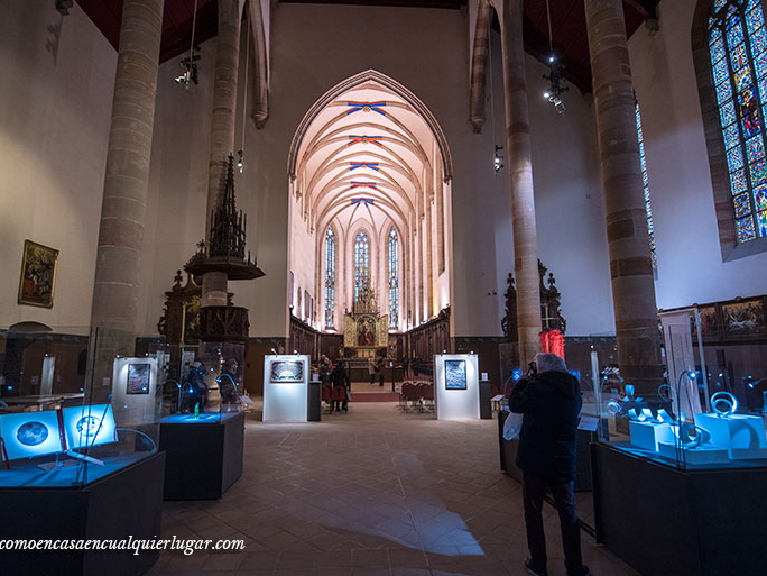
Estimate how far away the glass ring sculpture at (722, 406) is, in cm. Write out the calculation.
Endpoints: (710, 403), (738, 403)
Physical size ≈ 17.3 cm
Size in the image = 738 - 710 = 28 px
Focal length ≈ 420 px
Distance = focal length · physical size / size in the image = 420 · 17.3 / 28 = 259.5 cm
